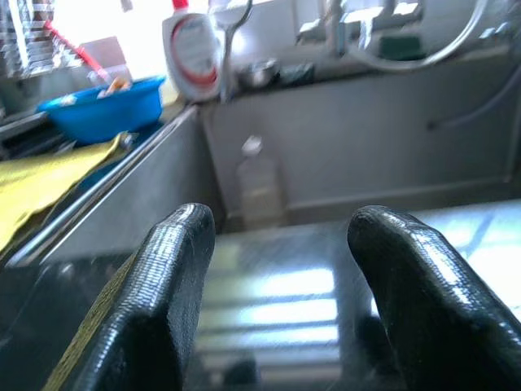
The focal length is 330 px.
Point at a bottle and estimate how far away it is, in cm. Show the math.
Position in the image: (263, 205)
Endpoints: (239, 185), (280, 179)
Span in the image = √((280 - 239)² + (185 - 179)²) = 41 px
True span ≈ 6.9 cm
Depth = focal length · true span / span in the image = 330 · 6.9 / 41 = 55.5 cm
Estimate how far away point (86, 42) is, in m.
0.547
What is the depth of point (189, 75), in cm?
52.1
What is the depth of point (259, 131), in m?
0.560
